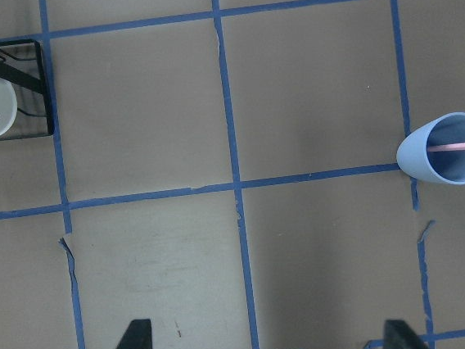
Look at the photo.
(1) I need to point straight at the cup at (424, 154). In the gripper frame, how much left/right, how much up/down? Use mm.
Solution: right 194; up 70
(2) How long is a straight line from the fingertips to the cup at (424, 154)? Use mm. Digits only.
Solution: 340
